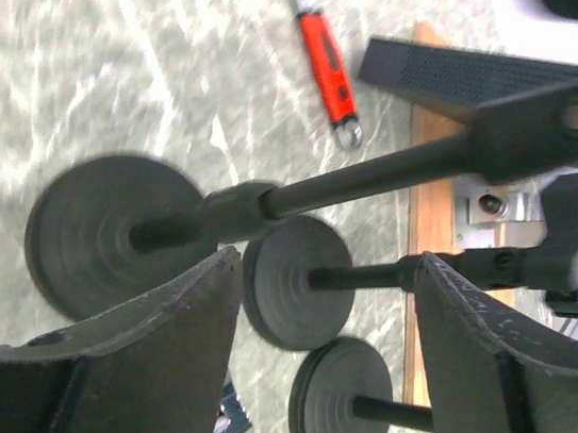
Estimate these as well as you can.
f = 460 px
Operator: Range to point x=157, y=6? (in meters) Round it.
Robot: 0.33 m.
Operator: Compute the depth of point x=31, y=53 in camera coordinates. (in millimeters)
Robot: 279 mm.
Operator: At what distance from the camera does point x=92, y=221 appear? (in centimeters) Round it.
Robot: 27 cm.
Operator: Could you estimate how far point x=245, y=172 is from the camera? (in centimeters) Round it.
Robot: 36 cm.
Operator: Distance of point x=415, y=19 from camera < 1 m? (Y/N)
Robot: Y.
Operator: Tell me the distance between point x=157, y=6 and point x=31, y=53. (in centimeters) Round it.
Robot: 9 cm.
